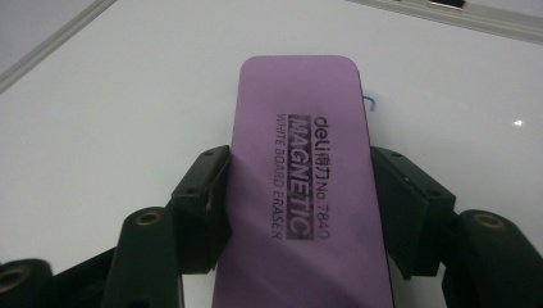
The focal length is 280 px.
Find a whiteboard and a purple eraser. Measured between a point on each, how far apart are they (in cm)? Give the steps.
Whiteboard: pixel (114, 113), depth ≈ 17.2 cm
Purple eraser: pixel (302, 259), depth ≈ 7.4 cm
Gap across the image ≈ 11.8 cm
Depth gap = 17.2 − 7.4 = 9.8 cm
Total distance = √(gap across the image² + depth gap²) = √(11.8² + 9.8²) = 15.3 cm
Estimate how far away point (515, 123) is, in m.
0.121
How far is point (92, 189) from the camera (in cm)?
14.8
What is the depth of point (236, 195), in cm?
8.3
